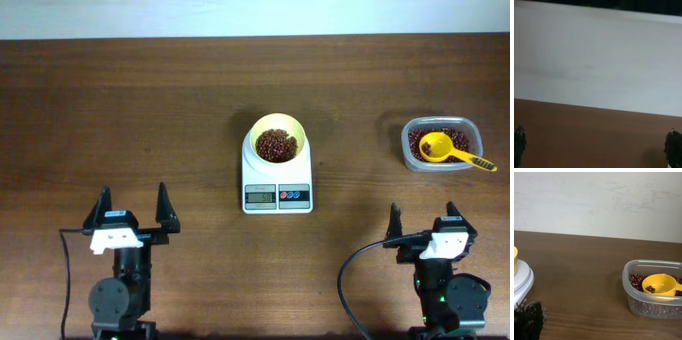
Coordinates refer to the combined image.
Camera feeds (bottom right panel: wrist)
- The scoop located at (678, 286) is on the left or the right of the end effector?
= right
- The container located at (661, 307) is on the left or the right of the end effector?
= right
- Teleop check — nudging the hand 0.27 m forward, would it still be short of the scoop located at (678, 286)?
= No.
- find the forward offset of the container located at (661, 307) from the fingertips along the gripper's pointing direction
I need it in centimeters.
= 13.1
